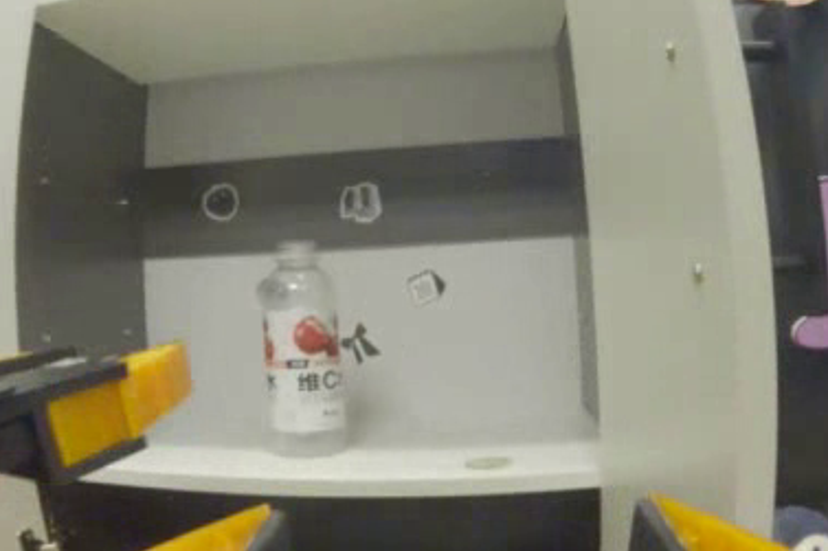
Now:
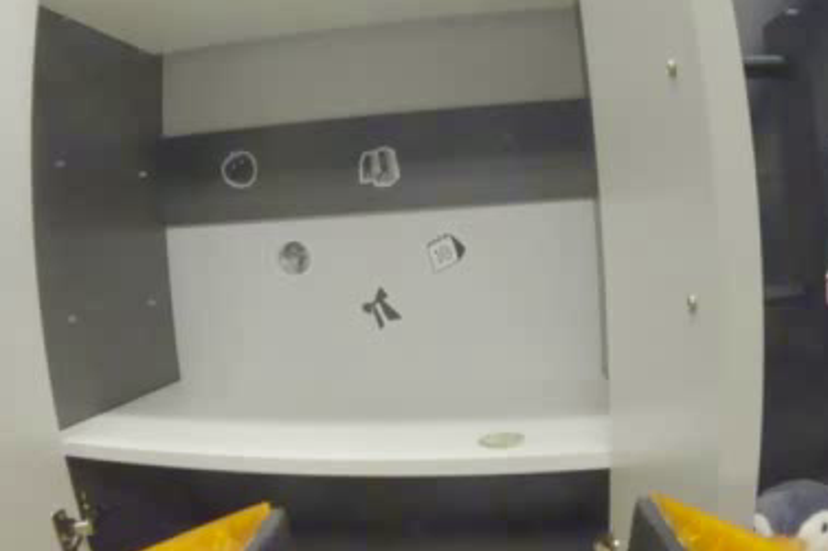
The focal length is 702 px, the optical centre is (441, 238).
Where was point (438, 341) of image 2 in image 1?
[419, 373]
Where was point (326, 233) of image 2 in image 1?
[306, 268]
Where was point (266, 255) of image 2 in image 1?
[245, 288]
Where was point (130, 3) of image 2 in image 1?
[122, 26]
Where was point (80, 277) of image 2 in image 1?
[59, 298]
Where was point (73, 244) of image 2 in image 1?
[52, 268]
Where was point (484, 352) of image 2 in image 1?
[464, 387]
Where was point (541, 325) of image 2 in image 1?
[521, 360]
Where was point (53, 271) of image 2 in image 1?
[34, 288]
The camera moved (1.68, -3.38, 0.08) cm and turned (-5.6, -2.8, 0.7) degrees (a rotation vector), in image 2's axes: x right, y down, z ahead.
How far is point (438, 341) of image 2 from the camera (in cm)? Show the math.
Same point in image 1: (419, 373)
Lens distortion: too large to triangulate
Depth ≈ 79.9 cm
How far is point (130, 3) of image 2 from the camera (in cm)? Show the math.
Same point in image 1: (122, 26)
Lens distortion: too large to triangulate
Depth ≈ 58.0 cm
